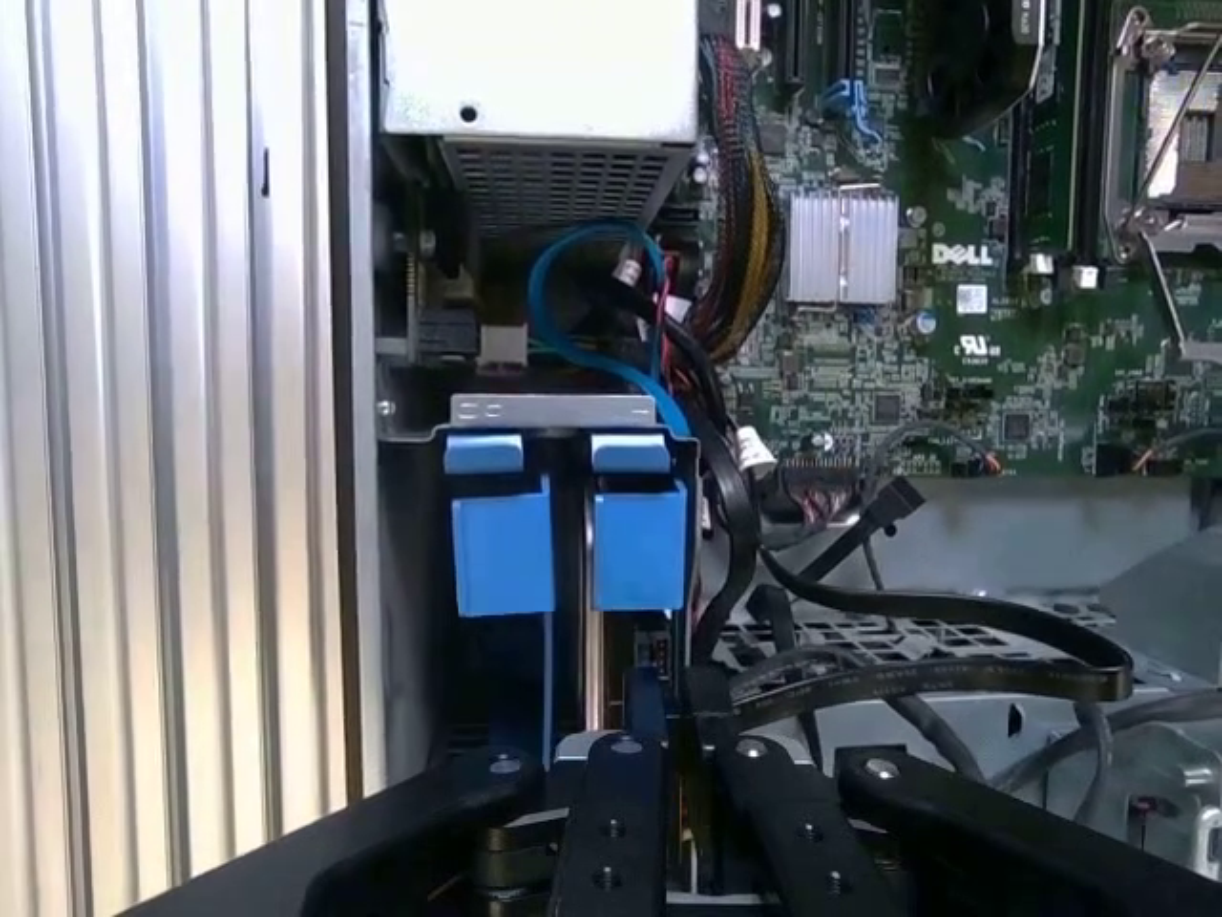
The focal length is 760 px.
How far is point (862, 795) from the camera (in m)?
0.102
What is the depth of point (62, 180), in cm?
29.0
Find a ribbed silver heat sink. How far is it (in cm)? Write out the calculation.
Pixel: (841, 251)
Edge pixels: (840, 303), (844, 190)
Apparent size = sqrt((844 - 840)^2 + (303 - 190)^2) = 113 px
Physical size: about 4.4 cm
Depth = focal length * physical size / apparent size = 760 * 4.4 / 113 = 29.6 cm
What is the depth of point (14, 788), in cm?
30.4
